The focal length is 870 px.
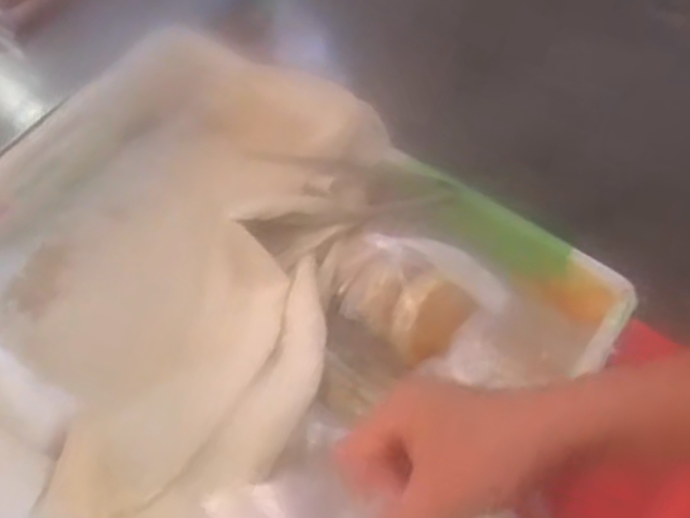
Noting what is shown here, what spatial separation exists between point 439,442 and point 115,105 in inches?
26.11

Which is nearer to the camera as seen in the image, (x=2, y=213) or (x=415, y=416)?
(x=415, y=416)

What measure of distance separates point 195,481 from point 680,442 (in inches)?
15.34

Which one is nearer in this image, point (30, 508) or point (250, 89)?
point (30, 508)

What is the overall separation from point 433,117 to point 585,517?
1.46 m

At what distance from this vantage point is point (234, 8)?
2.03 meters

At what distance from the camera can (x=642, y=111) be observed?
2.12m

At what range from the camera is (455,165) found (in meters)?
2.08

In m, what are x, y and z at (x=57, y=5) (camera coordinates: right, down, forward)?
(-0.363, -0.321, 1.071)

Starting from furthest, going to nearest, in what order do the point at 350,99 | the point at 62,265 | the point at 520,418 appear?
the point at 62,265, the point at 350,99, the point at 520,418

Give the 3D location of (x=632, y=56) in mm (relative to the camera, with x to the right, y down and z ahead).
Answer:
(709, -500, 2088)

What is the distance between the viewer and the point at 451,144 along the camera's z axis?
206.8 centimetres

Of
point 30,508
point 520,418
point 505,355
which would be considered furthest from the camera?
point 505,355

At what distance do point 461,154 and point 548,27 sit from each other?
1.272 ft

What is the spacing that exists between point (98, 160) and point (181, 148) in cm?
9.8

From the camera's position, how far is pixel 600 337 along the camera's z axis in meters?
0.77

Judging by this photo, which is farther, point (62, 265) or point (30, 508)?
point (62, 265)

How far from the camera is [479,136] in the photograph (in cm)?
207.0

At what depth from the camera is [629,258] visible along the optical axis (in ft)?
7.58

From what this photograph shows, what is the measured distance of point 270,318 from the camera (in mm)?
871

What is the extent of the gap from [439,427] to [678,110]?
187.3 cm

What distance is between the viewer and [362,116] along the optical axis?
87.2 centimetres

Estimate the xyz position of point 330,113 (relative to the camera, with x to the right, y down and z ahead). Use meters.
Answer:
(-0.015, -0.151, 0.880)
